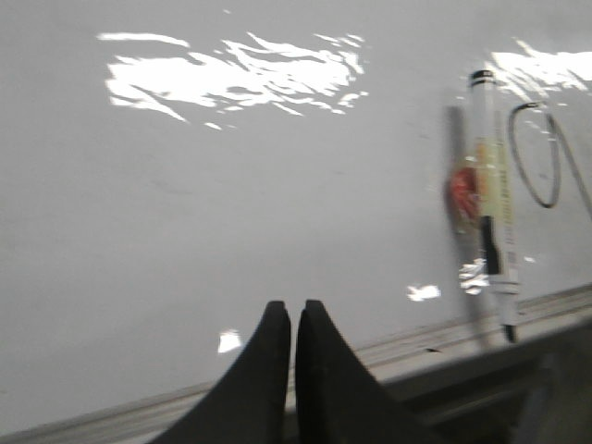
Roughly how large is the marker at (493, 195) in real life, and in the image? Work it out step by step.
Actual size ≈ 13.6 cm
Opposite edges: (482, 70), (506, 338)
Size in the image = √((506 - 482)² + (338 - 70)²) = 269 px
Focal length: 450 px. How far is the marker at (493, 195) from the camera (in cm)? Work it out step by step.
Depth = focal length · actual size / size in the image = 450 · 13.6 / 269 = 22.8 cm
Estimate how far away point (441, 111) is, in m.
0.259
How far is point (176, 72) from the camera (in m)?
0.211
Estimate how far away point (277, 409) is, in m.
0.069
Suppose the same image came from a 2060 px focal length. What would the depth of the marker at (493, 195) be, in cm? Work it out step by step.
Depth = focal length · actual size / size in the image = 2060 · 13.6 / 269 = 104.1 cm
